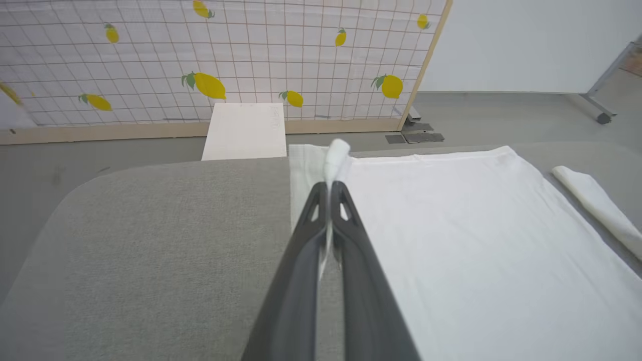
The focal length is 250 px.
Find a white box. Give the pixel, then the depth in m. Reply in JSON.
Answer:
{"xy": [245, 131], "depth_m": 0.728}

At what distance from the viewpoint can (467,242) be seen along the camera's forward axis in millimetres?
301

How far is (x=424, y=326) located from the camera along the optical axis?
238mm

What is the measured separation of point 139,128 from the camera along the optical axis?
825 mm

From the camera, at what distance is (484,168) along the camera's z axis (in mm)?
399

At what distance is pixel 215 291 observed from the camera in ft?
0.813

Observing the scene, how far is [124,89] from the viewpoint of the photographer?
714 millimetres

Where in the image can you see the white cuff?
[335, 155]

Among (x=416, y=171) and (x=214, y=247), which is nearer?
(x=214, y=247)

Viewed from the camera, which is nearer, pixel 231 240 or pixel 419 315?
pixel 419 315

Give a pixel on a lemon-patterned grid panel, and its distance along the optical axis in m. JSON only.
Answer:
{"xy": [225, 60], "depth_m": 0.695}

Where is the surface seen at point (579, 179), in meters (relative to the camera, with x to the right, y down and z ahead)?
(0.435, 0.014, 0.394)

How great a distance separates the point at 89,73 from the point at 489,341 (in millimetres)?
1021

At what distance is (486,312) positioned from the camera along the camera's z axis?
0.820 ft

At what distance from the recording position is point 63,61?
0.621m

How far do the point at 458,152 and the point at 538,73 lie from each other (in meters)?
1.103

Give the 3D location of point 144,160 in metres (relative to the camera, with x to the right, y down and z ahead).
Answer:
(-0.586, -0.037, 0.804)

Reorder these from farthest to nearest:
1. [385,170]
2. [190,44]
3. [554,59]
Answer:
[554,59], [190,44], [385,170]

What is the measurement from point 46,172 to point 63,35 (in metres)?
0.459

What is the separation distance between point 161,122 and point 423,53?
884 millimetres
